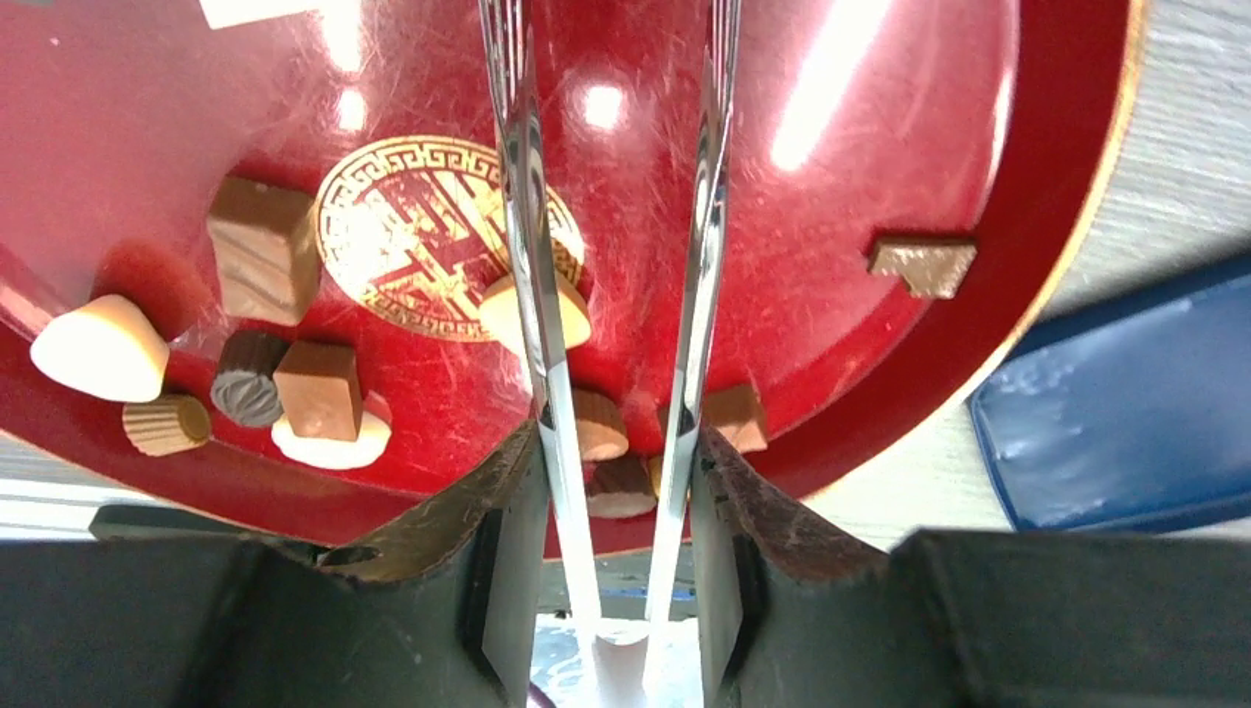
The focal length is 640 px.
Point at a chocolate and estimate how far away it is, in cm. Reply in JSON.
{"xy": [263, 235], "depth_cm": 14.9}
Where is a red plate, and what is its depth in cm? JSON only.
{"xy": [931, 117], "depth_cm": 14.6}
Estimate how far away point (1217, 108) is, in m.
0.15
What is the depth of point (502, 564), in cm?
9.2
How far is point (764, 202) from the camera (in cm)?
16.4
